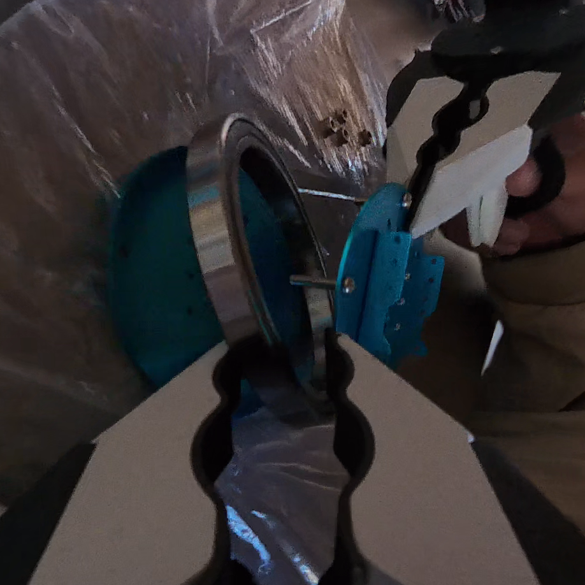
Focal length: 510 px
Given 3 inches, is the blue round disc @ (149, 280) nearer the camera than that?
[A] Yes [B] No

B

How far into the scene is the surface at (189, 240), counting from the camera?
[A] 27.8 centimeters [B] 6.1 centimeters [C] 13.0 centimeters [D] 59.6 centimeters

C

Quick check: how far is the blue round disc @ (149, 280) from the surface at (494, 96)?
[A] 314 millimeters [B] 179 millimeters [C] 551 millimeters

B

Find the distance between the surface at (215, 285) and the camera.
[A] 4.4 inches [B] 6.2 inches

A

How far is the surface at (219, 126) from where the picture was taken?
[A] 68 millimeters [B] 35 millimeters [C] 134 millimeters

C

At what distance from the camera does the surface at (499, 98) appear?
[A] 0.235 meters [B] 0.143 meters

A

